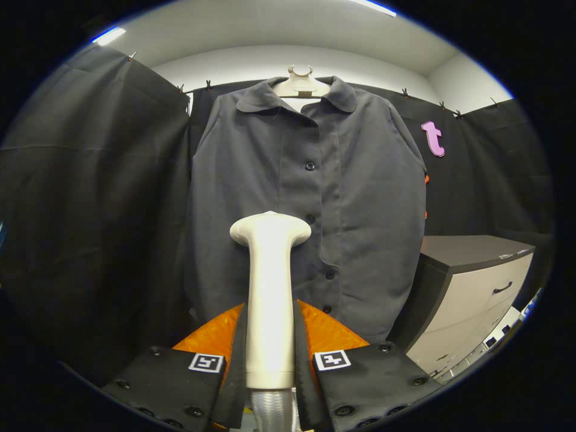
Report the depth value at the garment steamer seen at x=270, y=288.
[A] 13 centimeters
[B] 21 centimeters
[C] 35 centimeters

A

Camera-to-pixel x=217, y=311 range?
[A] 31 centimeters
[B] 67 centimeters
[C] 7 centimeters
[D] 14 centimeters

A

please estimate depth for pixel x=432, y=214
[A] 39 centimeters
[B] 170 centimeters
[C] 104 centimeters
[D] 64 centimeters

C

